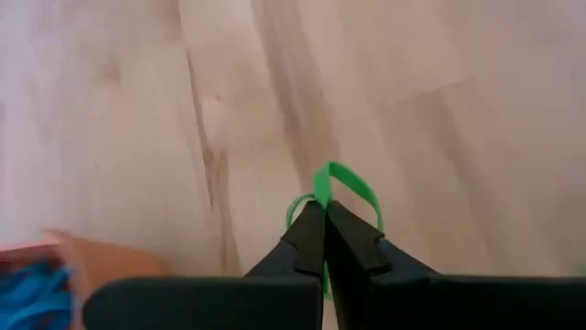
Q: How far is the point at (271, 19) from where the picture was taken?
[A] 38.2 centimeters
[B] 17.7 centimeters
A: B
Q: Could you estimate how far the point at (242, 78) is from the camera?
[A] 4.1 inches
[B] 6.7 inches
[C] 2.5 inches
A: B
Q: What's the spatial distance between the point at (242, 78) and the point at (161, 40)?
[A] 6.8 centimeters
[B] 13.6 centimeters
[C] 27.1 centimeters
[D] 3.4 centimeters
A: A
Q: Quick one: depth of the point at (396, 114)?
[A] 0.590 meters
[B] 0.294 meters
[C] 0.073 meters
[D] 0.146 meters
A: D
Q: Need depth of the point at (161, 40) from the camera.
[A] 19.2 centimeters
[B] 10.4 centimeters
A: A
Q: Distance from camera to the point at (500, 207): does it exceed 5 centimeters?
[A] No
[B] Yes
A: B
